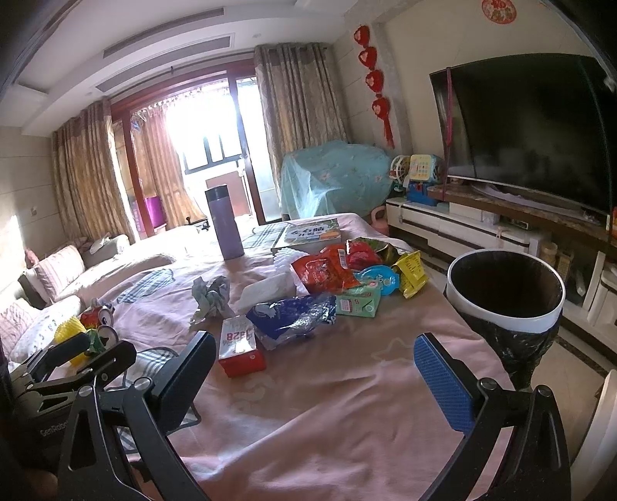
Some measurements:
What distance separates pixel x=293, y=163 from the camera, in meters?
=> 2.105
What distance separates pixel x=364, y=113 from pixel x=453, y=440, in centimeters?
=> 258.8
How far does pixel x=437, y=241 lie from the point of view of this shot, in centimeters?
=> 129.7
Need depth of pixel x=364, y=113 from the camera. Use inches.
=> 80.0
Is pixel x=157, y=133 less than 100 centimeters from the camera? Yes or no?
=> no
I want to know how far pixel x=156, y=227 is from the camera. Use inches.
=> 116.1
